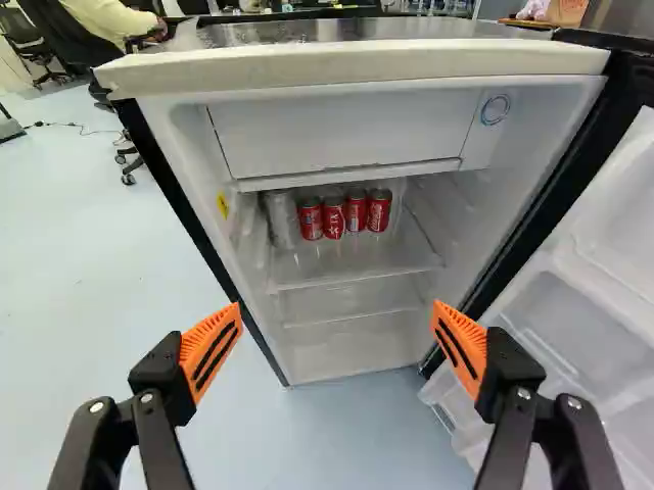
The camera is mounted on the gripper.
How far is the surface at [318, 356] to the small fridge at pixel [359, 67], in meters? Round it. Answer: 0.69 meters
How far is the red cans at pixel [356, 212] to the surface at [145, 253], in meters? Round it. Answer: 1.10 meters
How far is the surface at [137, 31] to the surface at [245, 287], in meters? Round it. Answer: 1.58 meters
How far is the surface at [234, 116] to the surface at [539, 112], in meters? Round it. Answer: 0.35 meters
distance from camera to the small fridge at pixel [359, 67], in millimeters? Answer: 190 millimeters from the camera.
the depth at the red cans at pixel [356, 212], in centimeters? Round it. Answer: Depth: 60 centimeters.
